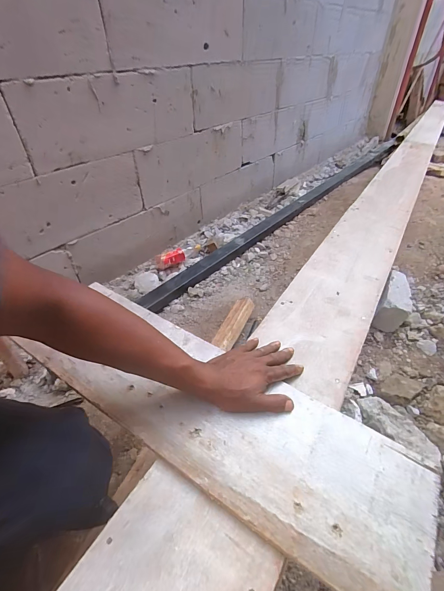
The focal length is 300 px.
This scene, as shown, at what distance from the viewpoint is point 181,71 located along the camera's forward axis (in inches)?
36.97

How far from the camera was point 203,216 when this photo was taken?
4.226 feet

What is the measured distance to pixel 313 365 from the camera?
0.49 m

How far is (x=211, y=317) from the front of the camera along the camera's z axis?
3.139 ft

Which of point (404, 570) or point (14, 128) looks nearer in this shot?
point (404, 570)

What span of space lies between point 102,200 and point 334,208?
3.484 feet

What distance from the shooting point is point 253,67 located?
3.726 feet

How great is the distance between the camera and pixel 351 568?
0.29 meters

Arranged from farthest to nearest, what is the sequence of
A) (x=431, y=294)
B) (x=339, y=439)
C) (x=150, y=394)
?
(x=431, y=294)
(x=150, y=394)
(x=339, y=439)

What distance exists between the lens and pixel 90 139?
0.80m

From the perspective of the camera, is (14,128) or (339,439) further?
(14,128)

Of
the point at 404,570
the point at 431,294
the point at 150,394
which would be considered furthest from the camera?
the point at 431,294

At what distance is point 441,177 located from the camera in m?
1.58

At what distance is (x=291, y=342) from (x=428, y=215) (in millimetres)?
1206

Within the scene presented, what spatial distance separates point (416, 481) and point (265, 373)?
0.702ft

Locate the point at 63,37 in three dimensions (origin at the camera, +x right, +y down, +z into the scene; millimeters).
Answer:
(-351, -572, 658)

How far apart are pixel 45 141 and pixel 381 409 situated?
1.01 m

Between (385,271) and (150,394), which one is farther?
(385,271)

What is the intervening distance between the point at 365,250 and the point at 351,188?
1.00 m

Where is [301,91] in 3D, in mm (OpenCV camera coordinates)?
(376, -968, 1409)

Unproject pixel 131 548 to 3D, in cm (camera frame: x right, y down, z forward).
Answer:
(-9.5, 26.6, 31.1)

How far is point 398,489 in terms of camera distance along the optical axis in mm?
346

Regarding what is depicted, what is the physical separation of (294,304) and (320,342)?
100mm
